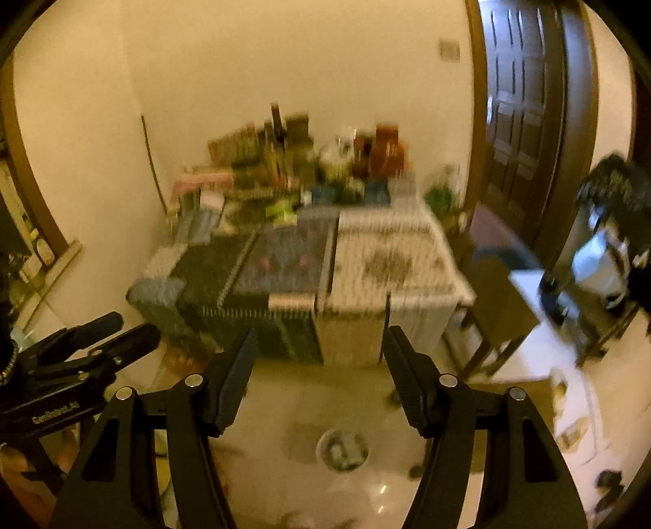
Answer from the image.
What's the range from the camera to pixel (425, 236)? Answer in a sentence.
Measured from the camera, pixel (425, 236) is 51.2 cm away.

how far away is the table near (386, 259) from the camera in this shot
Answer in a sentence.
The distance between the lens and the table near (386, 259) is 47.4 cm.

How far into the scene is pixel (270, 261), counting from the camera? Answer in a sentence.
Pixel (270, 261) is at a depth of 52.1 cm.

